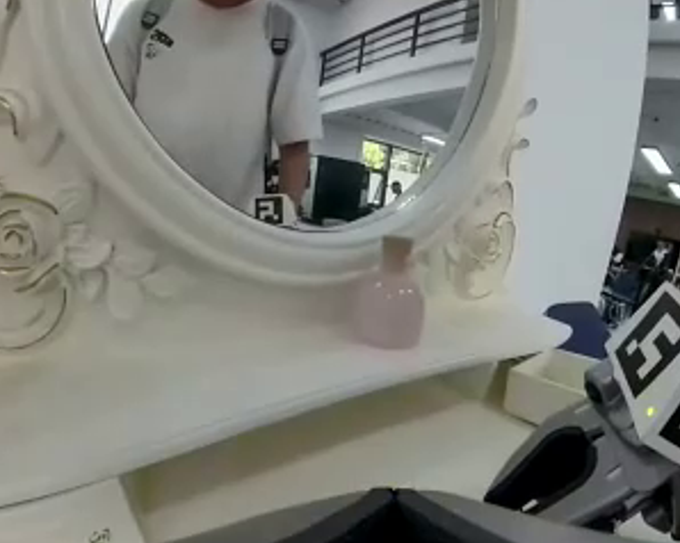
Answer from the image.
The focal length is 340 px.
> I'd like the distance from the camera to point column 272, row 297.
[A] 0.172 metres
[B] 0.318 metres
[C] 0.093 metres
[B]
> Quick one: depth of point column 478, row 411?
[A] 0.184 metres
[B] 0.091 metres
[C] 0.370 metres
[C]
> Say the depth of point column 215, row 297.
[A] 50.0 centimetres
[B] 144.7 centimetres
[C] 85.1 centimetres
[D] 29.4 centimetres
[D]
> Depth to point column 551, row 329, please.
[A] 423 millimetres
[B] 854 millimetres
[A]
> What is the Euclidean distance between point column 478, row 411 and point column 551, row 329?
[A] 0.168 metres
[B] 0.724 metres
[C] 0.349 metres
[A]
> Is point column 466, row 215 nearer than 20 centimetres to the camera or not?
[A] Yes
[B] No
[B]
